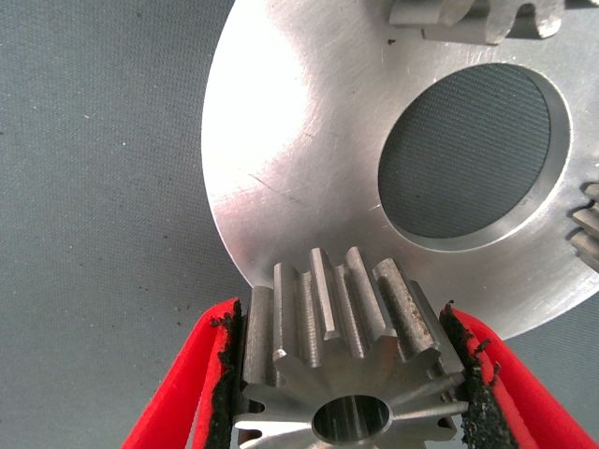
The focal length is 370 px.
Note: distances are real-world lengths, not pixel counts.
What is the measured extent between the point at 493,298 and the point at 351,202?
6.1 cm

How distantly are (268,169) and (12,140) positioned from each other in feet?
0.207

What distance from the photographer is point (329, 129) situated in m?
0.088

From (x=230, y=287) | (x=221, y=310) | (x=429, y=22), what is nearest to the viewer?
(x=429, y=22)

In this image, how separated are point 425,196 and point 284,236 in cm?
4.2

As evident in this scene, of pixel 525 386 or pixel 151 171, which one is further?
pixel 151 171

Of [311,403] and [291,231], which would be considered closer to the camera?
[311,403]

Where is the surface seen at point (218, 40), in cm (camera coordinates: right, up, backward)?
(-2.0, 4.3, -8.2)

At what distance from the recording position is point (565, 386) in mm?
156

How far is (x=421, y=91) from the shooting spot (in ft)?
0.284

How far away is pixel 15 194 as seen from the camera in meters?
0.095

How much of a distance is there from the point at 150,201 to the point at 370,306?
6.5 centimetres

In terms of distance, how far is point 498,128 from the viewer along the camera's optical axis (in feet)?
0.320

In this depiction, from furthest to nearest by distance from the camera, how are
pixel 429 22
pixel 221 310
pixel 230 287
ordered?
pixel 230 287 → pixel 221 310 → pixel 429 22

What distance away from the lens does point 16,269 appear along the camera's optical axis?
10.7 cm

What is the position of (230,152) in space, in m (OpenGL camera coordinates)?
(-0.018, 0.019, -0.089)

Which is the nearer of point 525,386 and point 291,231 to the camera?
point 525,386

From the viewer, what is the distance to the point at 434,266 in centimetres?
11.2

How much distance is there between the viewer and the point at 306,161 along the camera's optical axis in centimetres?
9.2

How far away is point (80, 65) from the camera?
0.271 feet

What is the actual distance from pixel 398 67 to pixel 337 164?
2.6 centimetres

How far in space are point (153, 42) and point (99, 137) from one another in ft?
0.089

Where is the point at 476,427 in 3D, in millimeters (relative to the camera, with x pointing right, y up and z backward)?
(34, -40, -72)
